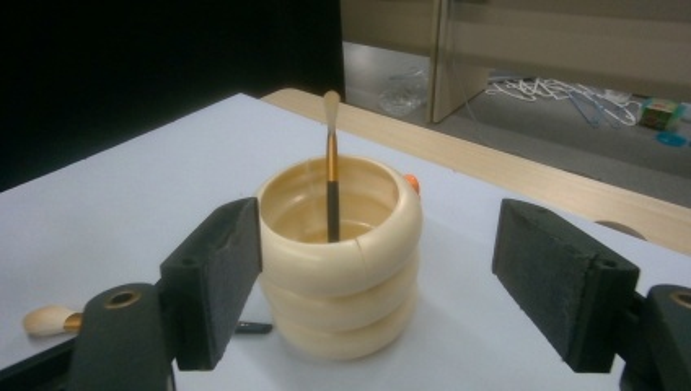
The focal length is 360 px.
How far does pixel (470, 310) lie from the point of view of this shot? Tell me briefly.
The z-distance from the camera to pixel (470, 310) is 24.9 centimetres.
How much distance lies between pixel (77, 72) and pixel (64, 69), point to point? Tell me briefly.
distance from pixel (77, 72) to pixel (64, 69) is roughly 2.0 centimetres
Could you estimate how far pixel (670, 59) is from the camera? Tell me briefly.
The estimated depth of pixel (670, 59) from the camera is 113.8 centimetres.
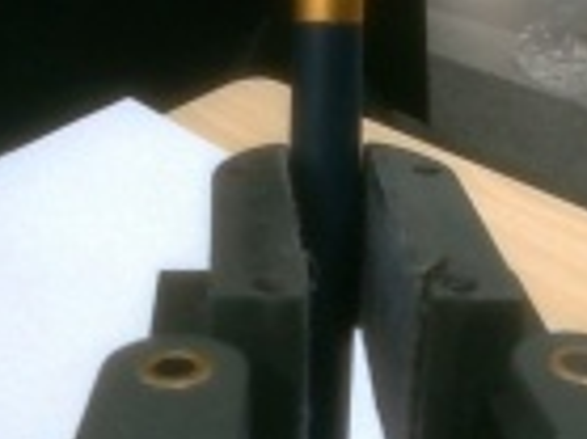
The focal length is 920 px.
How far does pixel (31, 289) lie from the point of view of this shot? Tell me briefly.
The z-distance from the camera to pixel (31, 289) is 42.4 centimetres.
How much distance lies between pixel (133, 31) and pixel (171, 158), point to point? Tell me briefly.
distance from pixel (133, 31) to pixel (171, 158) is roughly 26.2 centimetres
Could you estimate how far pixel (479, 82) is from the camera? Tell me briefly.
The estimated depth of pixel (479, 82) from the camera is 191.7 centimetres.
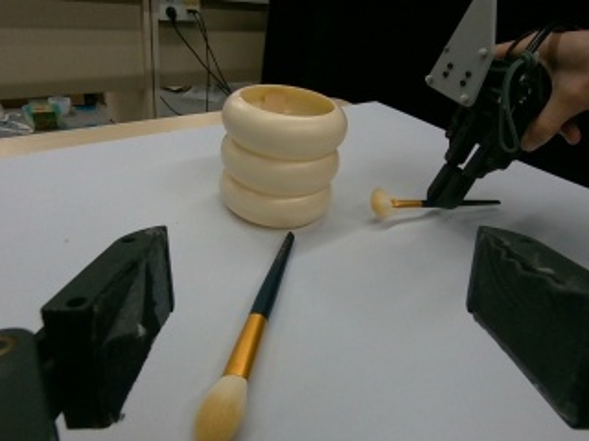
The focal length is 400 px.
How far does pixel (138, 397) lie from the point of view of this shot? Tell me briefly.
The z-distance from the camera to pixel (138, 397) is 20.2 centimetres.
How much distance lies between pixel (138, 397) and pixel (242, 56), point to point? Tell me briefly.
distance from pixel (138, 397) to pixel (242, 56) is roughly 192.5 centimetres
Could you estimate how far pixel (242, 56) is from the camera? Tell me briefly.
The estimated depth of pixel (242, 56) from the camera is 190.6 centimetres.
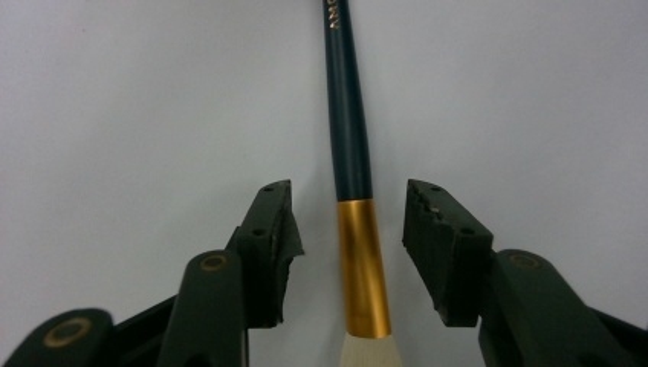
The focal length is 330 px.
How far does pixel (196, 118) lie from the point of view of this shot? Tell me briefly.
The z-distance from the camera to pixel (196, 118) is 12.8 centimetres.
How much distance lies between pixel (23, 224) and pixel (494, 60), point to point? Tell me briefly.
distance from pixel (23, 224) to pixel (494, 60) is roughly 19.3 centimetres
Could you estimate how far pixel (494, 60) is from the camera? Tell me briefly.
The estimated depth of pixel (494, 60) from the camera is 12.5 centimetres.
